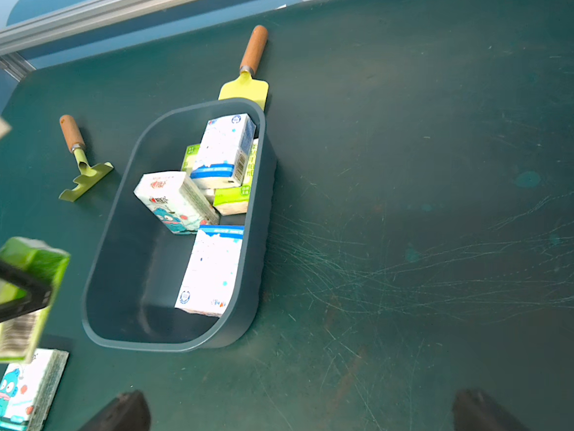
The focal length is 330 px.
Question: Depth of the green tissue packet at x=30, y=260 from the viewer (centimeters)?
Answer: ~22.4cm

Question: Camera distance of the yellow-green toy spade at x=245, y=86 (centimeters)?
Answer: ~45.6cm

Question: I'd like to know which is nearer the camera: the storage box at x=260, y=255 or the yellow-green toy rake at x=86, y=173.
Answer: The storage box

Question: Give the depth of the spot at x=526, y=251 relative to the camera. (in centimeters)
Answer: ~26.6cm

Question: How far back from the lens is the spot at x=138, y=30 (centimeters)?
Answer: ~60.7cm

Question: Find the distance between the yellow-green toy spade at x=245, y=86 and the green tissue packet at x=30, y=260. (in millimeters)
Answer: ~322mm

